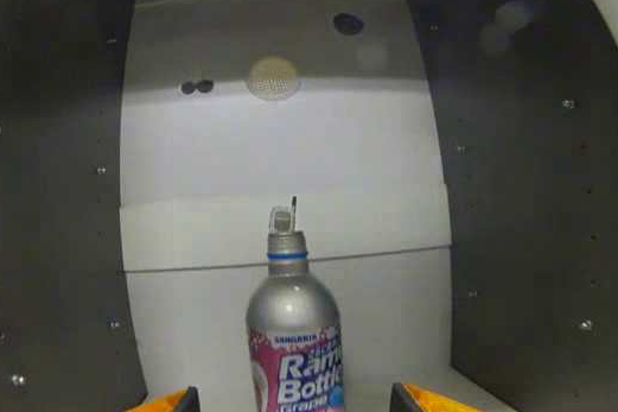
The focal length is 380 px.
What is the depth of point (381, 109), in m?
0.385
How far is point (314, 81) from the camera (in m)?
0.381
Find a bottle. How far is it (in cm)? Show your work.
Pixel: (295, 366)
Opposite edges: (248, 342), (340, 333)
Span in the image = √((340 − 248)² + (342 − 333)²) = 92 px
True span ≈ 5.5 cm
Distance from the camera = focal length × true span / span in the image = 380 × 5.5 / 92 = 22.7 cm
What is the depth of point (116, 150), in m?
0.348
